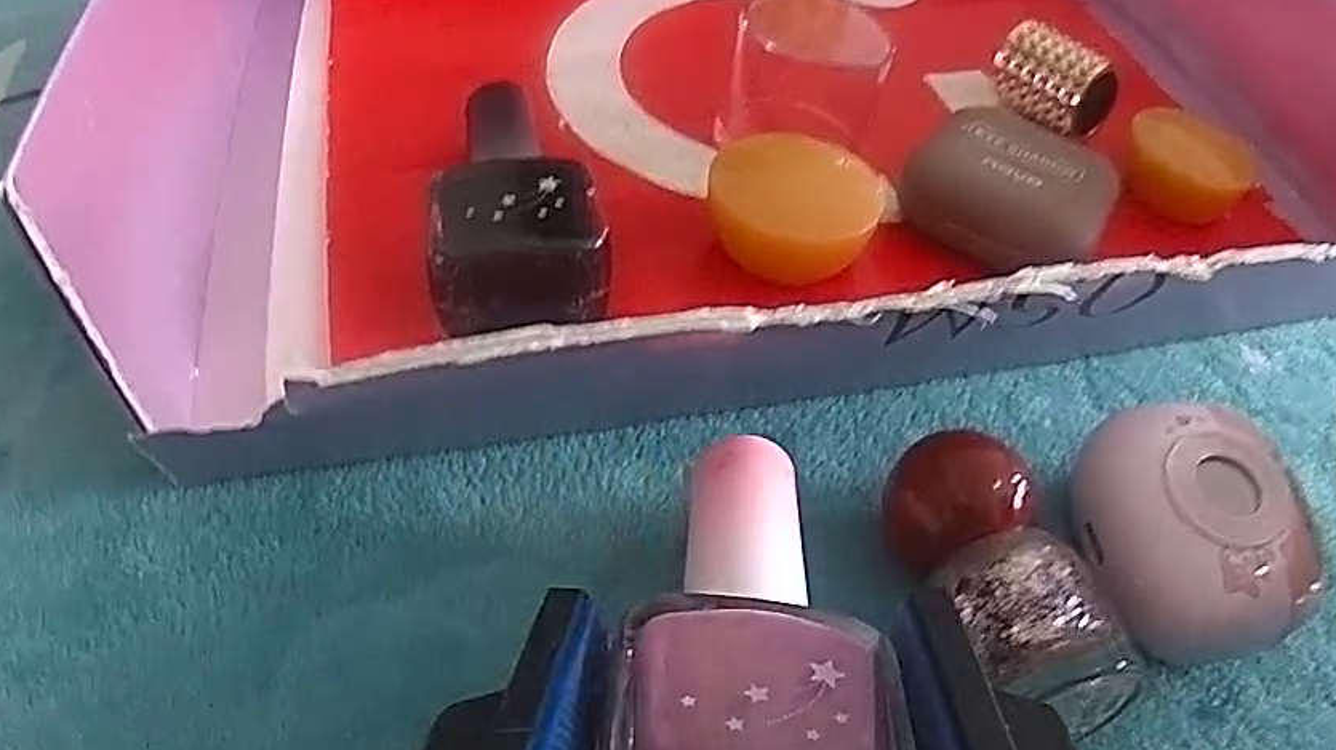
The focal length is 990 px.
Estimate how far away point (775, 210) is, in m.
0.197
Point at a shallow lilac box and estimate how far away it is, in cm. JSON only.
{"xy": [144, 80], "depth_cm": 16.3}
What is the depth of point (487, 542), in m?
0.159
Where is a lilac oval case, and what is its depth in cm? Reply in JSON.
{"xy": [1200, 539], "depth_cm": 15.0}
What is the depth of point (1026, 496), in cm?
15.5
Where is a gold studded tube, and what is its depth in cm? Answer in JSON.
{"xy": [1056, 72], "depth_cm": 25.1}
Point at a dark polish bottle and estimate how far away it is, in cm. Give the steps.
Position in the image: (520, 216)
Endpoints: (430, 216), (593, 196)
Apparent span = sqrt((593 - 430)^2 + (216 - 196)^2) = 164 px
Real span ≈ 3.1 cm
Depth = focal length * real span / apparent span = 990 * 3.1 / 164 = 18.7 cm
